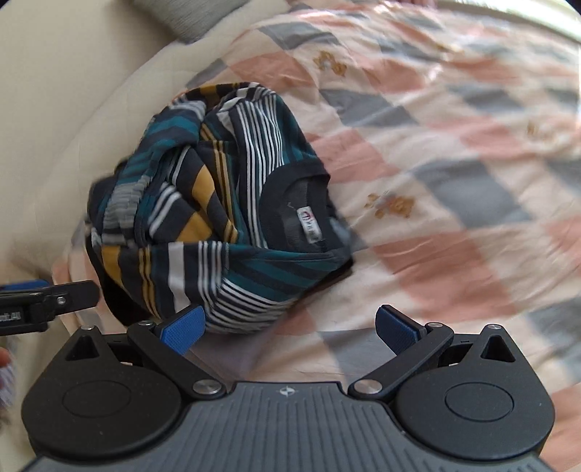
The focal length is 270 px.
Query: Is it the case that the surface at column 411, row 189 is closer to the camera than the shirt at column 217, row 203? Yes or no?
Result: No
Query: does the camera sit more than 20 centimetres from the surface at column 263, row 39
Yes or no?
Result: Yes
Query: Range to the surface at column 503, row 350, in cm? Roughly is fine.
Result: 7 centimetres
